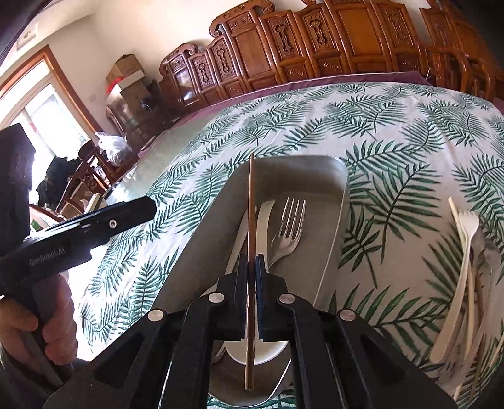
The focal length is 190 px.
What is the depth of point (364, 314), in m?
0.117
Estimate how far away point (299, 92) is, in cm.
46.3
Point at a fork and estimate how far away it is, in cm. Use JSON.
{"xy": [286, 240], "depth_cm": 18.8}
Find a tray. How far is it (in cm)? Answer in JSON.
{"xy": [315, 179], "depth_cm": 18.9}
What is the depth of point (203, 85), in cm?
130.5
